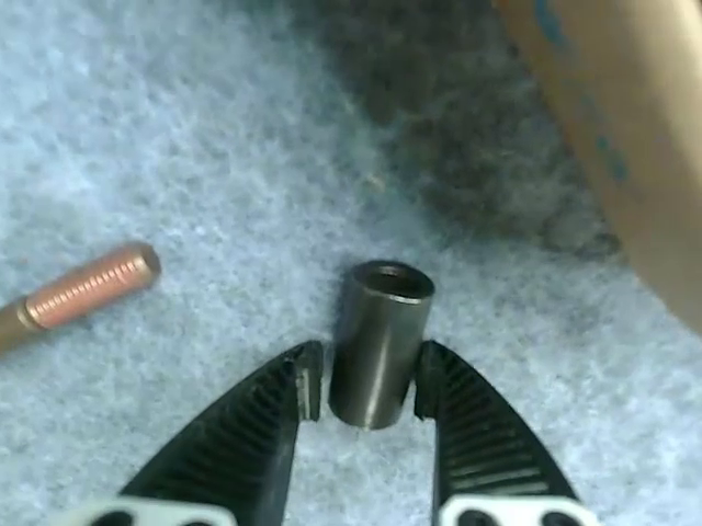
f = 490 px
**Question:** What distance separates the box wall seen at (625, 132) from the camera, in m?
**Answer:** 0.062 m

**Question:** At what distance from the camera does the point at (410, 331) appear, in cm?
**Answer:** 10.2 cm

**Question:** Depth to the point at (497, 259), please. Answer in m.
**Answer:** 0.110 m

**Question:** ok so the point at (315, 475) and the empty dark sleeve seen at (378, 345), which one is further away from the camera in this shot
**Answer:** The point at (315, 475)

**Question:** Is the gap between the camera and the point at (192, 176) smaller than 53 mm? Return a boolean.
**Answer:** False

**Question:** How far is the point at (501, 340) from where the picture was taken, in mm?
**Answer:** 118 mm

